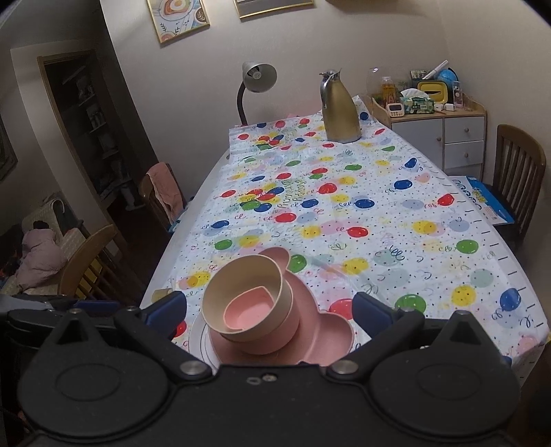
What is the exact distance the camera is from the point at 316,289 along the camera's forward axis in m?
0.417

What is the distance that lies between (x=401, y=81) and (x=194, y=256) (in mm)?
1350

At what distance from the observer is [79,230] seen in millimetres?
1633

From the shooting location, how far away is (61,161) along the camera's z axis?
156.4 centimetres

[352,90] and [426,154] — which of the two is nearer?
[426,154]

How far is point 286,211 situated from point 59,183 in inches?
79.35

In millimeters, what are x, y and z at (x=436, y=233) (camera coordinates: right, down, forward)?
(324, -2, 427)

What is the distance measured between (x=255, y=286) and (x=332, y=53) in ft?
4.168

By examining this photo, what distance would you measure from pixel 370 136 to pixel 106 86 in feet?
9.127

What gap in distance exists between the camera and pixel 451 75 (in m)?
0.927

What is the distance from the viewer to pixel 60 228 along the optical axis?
5.011 feet

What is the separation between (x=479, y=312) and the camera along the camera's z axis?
0.901 ft

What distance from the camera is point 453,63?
3.017 ft

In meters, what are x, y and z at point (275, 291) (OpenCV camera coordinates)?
(0.006, 0.072, 0.320)

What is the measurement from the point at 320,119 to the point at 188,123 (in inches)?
28.93

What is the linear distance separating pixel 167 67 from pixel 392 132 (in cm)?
118.9

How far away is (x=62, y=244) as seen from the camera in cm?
144.3

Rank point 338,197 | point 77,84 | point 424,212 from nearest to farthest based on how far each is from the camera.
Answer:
1. point 424,212
2. point 338,197
3. point 77,84

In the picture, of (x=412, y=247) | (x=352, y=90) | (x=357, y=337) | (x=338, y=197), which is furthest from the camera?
(x=352, y=90)

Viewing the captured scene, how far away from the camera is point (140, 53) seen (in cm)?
103.5

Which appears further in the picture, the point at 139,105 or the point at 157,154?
the point at 157,154

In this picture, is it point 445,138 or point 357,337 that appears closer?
point 357,337

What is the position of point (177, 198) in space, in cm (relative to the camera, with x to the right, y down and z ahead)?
(-53.5, -20.8, 139.8)
